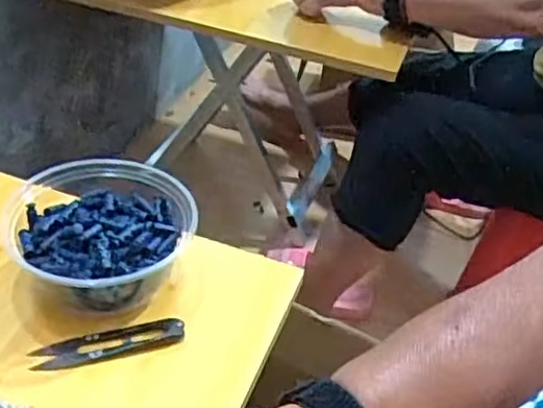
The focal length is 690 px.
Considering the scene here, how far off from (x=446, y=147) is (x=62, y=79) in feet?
2.26

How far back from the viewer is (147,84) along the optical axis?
1.48 metres

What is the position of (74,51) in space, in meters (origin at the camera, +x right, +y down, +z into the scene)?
(-0.354, -0.274, 1.213)

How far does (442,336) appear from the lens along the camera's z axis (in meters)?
0.34

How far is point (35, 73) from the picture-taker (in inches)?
45.21

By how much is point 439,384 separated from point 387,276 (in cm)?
89.5

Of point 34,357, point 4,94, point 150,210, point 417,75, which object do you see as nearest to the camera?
point 34,357

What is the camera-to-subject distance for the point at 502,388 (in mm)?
323

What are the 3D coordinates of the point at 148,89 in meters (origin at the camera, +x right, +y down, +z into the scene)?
(-0.272, -0.254, 1.503)

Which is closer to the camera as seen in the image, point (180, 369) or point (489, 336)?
point (489, 336)

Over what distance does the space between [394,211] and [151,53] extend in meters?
0.75

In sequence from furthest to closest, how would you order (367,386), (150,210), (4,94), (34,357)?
(4,94)
(150,210)
(34,357)
(367,386)

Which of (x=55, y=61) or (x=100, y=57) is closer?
(x=55, y=61)

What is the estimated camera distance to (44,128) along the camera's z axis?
47.26 inches

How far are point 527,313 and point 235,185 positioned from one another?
1.16 m

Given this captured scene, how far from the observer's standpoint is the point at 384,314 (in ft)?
3.96

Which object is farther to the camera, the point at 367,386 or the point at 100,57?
the point at 100,57

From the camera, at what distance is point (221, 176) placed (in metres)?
1.45

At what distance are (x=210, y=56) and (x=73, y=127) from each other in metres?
0.32

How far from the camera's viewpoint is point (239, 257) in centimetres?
53.9

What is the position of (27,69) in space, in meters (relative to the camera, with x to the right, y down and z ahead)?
(-0.408, -0.225, 1.129)

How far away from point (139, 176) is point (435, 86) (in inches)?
37.67

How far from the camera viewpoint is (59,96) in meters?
1.22
